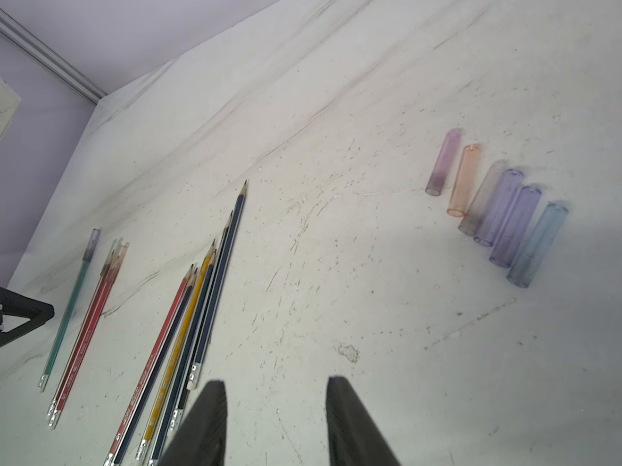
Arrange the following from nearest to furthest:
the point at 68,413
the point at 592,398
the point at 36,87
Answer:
the point at 592,398 < the point at 68,413 < the point at 36,87

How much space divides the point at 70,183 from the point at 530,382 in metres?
0.74

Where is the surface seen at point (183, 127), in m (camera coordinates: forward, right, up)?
(0.442, -0.190, 0.146)

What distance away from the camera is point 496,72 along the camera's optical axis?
24.6cm

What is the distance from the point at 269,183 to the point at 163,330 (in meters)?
0.17

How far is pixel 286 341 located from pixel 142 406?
15.6 centimetres

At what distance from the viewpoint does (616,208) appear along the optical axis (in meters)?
0.19

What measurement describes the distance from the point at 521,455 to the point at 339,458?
131 mm

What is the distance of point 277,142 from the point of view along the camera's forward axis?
33.0 cm

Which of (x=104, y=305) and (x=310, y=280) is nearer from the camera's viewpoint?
(x=310, y=280)

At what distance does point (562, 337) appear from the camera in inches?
6.96

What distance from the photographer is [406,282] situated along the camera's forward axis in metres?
0.22

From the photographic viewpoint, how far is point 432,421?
186 mm

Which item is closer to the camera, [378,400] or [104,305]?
[378,400]

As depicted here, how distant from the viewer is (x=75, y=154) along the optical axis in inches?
25.01

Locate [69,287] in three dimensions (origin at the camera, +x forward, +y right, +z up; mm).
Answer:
(428, -356, -75)

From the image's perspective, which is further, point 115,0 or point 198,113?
point 115,0

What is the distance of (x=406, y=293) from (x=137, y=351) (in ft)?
0.88

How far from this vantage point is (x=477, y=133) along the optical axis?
0.23 metres

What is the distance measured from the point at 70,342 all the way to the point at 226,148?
303 millimetres

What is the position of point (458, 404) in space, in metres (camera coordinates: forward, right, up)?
(0.184, 0.076, -0.084)

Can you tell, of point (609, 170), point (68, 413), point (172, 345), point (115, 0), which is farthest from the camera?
point (115, 0)

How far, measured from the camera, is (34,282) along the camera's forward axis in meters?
0.49
